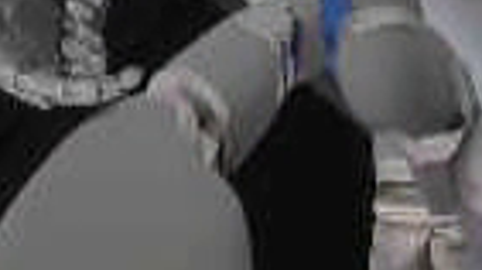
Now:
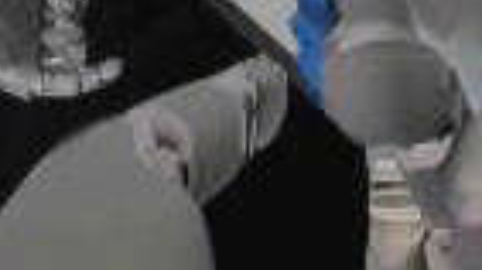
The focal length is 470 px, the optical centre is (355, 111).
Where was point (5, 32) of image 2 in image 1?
[24, 40]
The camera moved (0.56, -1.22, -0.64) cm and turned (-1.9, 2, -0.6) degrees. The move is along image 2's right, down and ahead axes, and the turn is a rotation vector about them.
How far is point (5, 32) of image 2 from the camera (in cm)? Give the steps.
Same point in image 1: (24, 40)
Lens distortion: too large to triangulate
Estimated depth ≈ 41.4 cm
